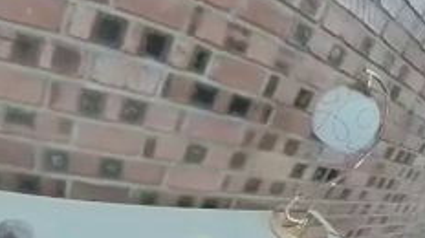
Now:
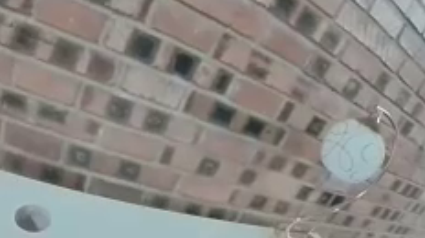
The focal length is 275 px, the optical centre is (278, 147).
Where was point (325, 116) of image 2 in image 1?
[311, 87]
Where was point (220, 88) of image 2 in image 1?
[198, 67]
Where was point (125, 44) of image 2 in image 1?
[89, 30]
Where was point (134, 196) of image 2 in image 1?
[120, 196]
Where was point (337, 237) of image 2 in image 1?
[336, 211]
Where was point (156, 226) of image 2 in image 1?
[145, 224]
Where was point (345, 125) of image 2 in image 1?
[335, 92]
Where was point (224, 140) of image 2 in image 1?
[208, 122]
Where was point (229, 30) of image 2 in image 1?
[202, 2]
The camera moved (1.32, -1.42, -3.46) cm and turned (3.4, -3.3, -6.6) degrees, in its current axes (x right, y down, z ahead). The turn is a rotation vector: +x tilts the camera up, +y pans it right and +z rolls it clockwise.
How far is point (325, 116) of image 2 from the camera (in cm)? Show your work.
In image 1: (311, 87)
Lens distortion: small
Corrected for the turn = (311, 87) rotated by (-3.4, 3.3, 6.6) degrees = (332, 108)
Shift in y = 108 - 116 = -8 px, too small to triangulate
Estimated depth ≈ 65.6 cm
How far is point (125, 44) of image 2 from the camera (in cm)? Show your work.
In image 1: (89, 30)
Lens distortion: too large to triangulate
Estimated depth ≈ 41.4 cm
